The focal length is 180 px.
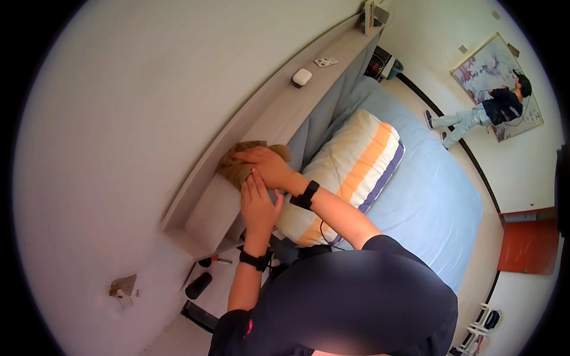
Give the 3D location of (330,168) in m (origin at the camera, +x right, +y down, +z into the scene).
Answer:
(0.182, -0.104, 0.817)

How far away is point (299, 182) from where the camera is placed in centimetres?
43.3

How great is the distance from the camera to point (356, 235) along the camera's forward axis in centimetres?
35.9

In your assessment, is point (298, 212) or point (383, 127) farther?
point (383, 127)

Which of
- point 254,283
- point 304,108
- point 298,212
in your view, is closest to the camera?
point 254,283

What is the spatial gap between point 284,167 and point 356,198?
514 millimetres

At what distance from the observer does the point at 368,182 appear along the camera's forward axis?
82.5 centimetres

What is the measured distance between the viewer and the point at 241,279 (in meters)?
0.38

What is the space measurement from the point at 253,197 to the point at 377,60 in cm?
150.3

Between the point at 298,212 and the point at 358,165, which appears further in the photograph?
the point at 358,165

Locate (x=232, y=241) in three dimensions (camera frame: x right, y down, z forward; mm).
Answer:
(-212, 181, 619)

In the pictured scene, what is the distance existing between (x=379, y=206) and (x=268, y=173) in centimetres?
79.1

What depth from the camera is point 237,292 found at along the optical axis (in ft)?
1.19

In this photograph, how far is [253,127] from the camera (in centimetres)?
48.0

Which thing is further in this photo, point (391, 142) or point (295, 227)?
point (391, 142)

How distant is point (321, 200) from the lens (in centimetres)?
40.7

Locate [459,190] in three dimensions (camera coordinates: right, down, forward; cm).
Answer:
(152.3, -0.5, 111.6)

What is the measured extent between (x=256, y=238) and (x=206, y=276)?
626 millimetres

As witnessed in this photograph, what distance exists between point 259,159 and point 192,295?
65.7cm

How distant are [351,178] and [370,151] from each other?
16.8cm

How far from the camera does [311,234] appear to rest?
745 mm

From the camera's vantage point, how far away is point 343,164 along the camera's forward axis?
808 mm

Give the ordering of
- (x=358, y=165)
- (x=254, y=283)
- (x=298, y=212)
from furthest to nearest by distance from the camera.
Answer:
1. (x=358, y=165)
2. (x=298, y=212)
3. (x=254, y=283)
